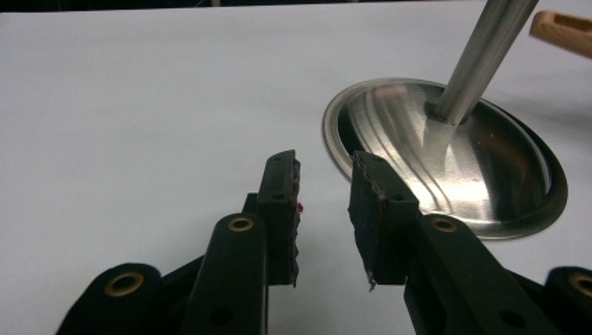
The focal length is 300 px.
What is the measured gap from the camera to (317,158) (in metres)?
0.174

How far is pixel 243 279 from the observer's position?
0.055 m

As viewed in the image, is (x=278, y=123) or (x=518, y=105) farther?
(x=518, y=105)

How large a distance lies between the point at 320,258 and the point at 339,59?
0.626 feet

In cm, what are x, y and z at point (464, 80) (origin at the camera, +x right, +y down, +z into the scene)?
(9.0, -4.7, 16.1)

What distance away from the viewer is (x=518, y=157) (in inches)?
7.09

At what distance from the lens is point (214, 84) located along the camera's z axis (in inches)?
8.63

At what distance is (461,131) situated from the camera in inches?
7.35

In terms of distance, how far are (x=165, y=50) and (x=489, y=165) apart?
250 mm

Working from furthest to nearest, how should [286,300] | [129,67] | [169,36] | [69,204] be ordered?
[169,36] → [129,67] → [69,204] → [286,300]

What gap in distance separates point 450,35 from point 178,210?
1.089ft

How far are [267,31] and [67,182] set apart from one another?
0.218 metres

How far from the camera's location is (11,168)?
15.1cm

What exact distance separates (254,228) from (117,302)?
30 millimetres

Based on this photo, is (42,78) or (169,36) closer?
(42,78)

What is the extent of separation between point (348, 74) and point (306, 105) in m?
0.060

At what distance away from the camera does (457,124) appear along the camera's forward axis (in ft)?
0.594

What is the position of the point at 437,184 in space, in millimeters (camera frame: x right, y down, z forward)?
(76, 9, 162)

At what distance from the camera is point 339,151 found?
174 mm

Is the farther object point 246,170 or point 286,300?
point 246,170

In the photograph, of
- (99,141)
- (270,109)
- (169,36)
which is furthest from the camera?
(169,36)

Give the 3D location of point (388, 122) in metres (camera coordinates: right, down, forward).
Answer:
(0.060, -0.030, 0.195)

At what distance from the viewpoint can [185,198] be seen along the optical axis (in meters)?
0.147
